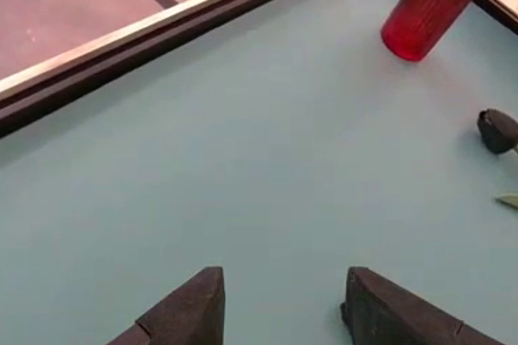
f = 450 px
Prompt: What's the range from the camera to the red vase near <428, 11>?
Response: 44.2 cm

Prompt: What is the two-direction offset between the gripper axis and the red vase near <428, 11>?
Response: 16.6 cm to the right, then 9.3 cm up

